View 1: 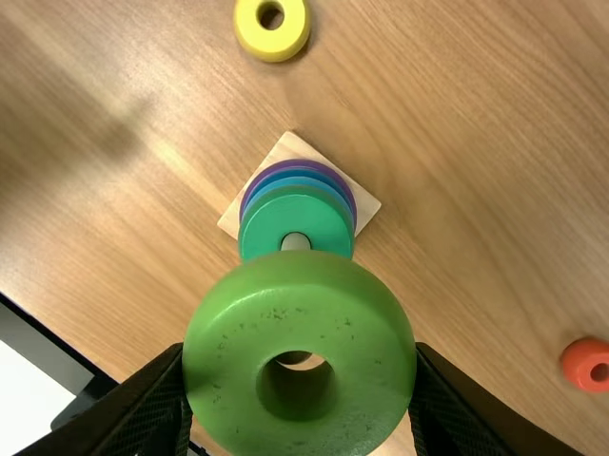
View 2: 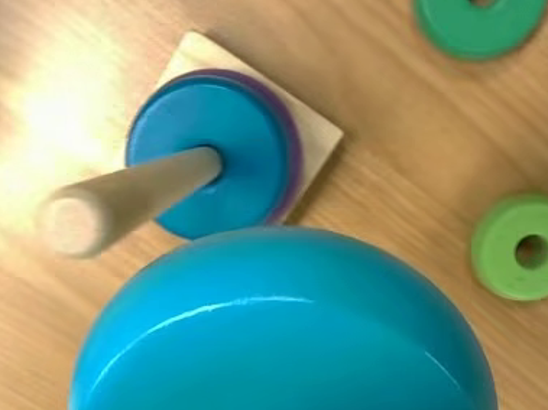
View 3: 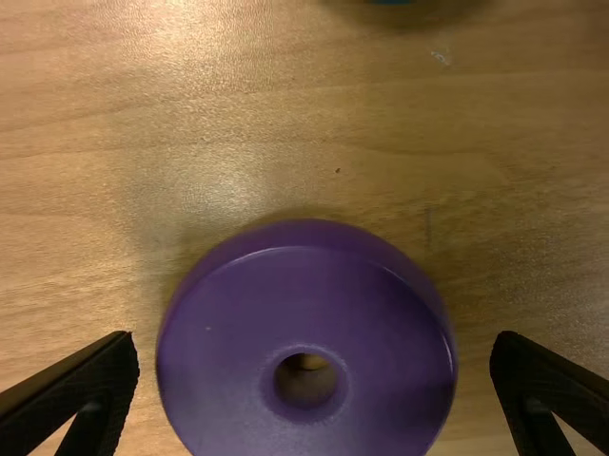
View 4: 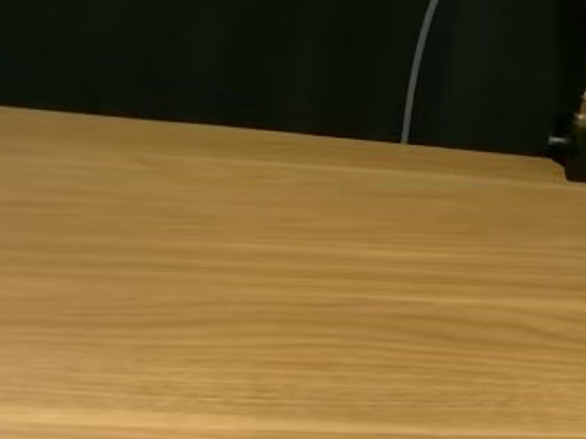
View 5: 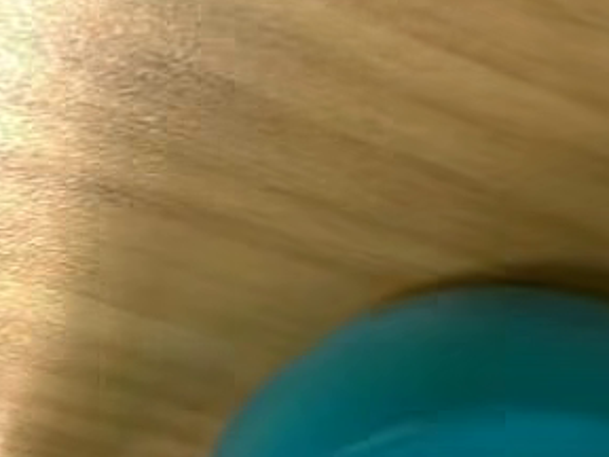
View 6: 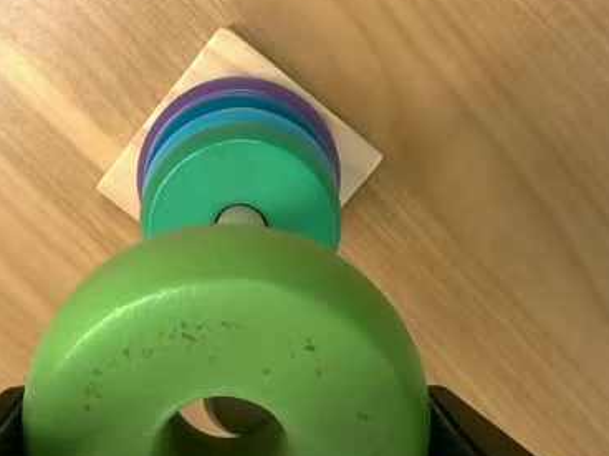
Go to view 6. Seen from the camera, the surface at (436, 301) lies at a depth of 12 in.
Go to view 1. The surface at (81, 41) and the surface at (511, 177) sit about 13 in from each other.
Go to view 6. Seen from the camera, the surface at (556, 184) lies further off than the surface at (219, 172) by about 5 in.
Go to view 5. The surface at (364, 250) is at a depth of 3 in.
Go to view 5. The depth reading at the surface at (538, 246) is 3 in.
